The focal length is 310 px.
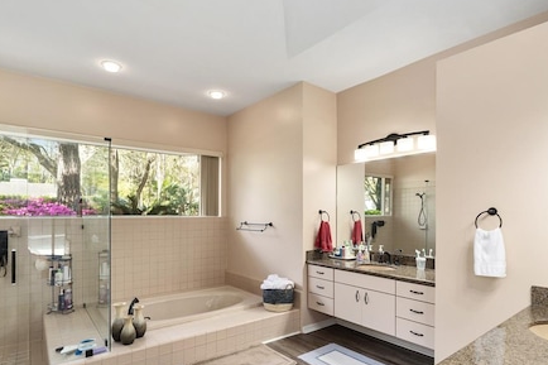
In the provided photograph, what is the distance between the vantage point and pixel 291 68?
3.25m

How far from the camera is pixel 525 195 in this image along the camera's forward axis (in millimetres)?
1839

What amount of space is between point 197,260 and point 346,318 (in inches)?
87.1

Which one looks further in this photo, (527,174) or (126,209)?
(126,209)

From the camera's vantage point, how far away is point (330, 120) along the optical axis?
3.82m

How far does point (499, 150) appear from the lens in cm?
196

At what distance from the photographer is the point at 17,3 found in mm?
2274

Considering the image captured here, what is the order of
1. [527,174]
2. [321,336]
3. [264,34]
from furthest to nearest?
[321,336]
[264,34]
[527,174]

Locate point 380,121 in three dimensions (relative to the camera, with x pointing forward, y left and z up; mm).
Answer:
(3428, -1155, 634)

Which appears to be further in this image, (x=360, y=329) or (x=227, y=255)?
(x=227, y=255)

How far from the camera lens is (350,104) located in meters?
3.76

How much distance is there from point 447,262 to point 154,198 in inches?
138

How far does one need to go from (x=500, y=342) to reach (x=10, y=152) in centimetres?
395

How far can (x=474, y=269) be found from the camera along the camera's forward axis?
1944 millimetres

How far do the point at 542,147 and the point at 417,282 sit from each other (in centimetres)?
130

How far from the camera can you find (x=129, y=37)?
8.86 ft

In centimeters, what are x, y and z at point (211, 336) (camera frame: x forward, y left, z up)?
(274, 58, -144)

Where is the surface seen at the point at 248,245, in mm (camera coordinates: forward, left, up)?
(4183, 352, -885)

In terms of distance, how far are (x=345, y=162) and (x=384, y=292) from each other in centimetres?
162

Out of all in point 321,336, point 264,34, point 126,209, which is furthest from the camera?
point 126,209

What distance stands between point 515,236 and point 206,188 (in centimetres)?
367

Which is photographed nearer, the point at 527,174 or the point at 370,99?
the point at 527,174

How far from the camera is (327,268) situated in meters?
3.25
